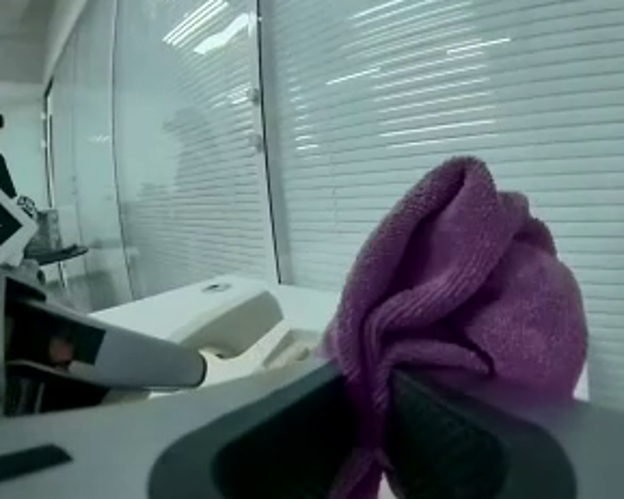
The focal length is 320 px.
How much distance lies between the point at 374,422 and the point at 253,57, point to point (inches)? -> 31 in.
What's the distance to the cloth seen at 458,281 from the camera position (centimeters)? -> 9 cm.
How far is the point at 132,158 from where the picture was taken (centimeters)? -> 130 cm.
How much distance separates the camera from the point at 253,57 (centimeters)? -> 68 cm.
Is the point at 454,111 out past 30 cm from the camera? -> Yep.
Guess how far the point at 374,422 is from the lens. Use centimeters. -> 10 cm.
